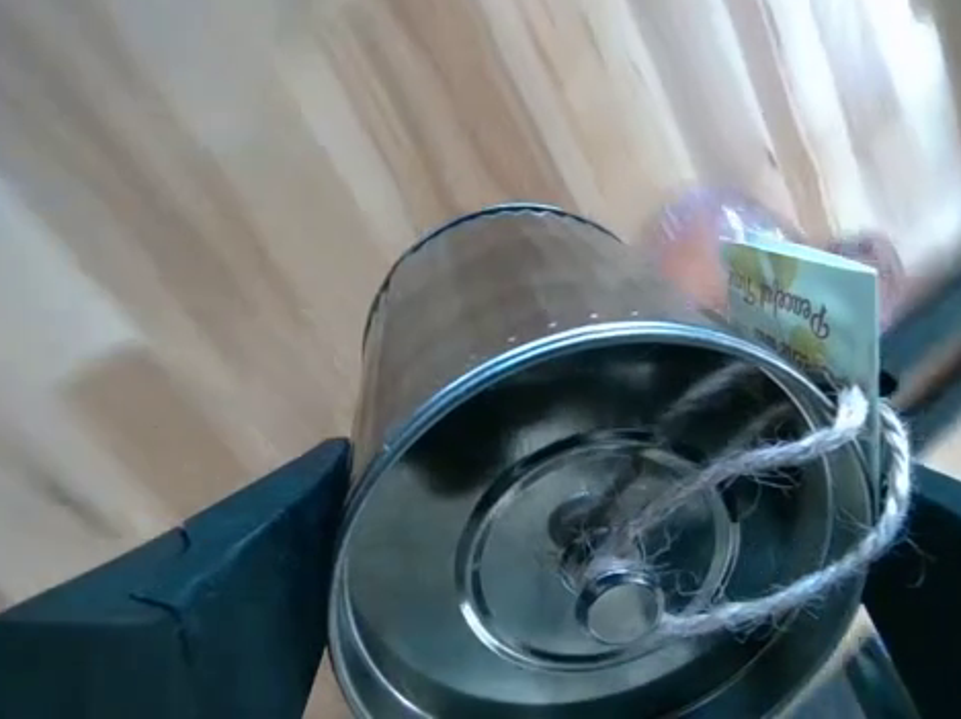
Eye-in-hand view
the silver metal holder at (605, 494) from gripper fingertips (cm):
2
